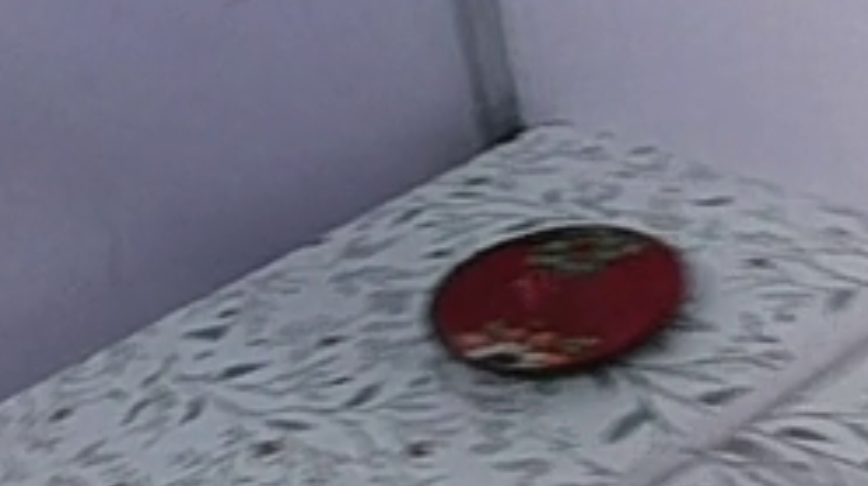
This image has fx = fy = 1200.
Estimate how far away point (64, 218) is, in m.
0.785
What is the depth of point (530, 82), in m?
1.003
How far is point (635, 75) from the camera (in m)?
0.898
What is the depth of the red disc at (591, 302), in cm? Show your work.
Real size ≈ 15.3 cm
Opposite edges: (432, 302), (680, 302)
Apparent size = 680 - 432 = 248 px
Depth = focal length * real size / apparent size = 1200 * 15.3 / 248 = 74.0 cm
